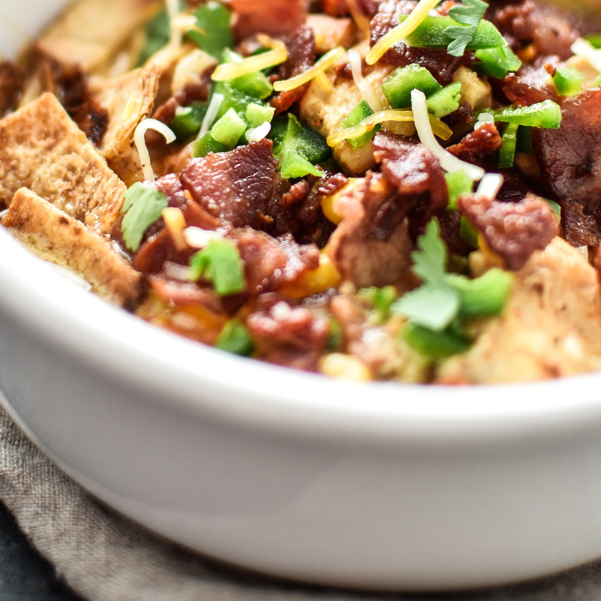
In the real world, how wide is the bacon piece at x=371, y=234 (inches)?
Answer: approx. 0.5 in
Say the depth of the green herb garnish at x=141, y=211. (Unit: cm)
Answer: approx. 25.3 cm
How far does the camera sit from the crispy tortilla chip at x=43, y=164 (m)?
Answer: approx. 0.270 m
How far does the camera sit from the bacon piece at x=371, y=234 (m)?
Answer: approx. 0.243 m
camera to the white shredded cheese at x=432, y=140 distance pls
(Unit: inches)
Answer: approx. 10.0 in
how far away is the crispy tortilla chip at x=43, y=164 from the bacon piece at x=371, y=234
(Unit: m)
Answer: approx. 0.062 m
